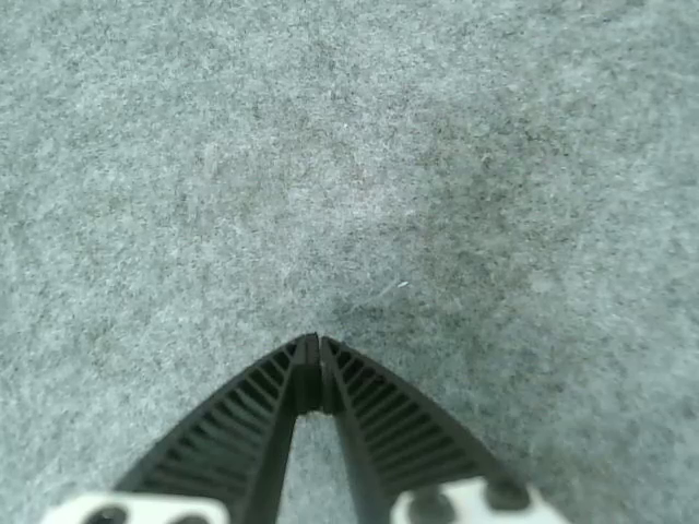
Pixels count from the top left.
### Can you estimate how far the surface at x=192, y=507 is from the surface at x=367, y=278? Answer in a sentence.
distance from the surface at x=367, y=278 to the surface at x=192, y=507 is roughly 10.5 centimetres

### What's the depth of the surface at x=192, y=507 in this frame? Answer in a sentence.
The estimated depth of the surface at x=192, y=507 from the camera is 6.9 centimetres.

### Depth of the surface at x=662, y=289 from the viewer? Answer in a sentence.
The distance from the camera to the surface at x=662, y=289 is 15.5 centimetres.

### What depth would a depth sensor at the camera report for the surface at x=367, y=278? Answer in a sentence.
Seen from the camera, the surface at x=367, y=278 lies at a depth of 16.6 centimetres.

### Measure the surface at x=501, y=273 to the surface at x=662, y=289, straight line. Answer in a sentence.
The estimated distance from the surface at x=662, y=289 to the surface at x=501, y=273 is 4.9 centimetres.

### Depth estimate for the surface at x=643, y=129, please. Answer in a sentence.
Seen from the camera, the surface at x=643, y=129 lies at a depth of 17.1 centimetres.

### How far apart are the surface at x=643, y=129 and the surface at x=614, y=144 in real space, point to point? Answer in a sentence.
The straight-line distance between the surface at x=643, y=129 and the surface at x=614, y=144 is 1.2 centimetres.

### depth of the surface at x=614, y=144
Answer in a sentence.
The surface at x=614, y=144 is at a depth of 17.1 centimetres.

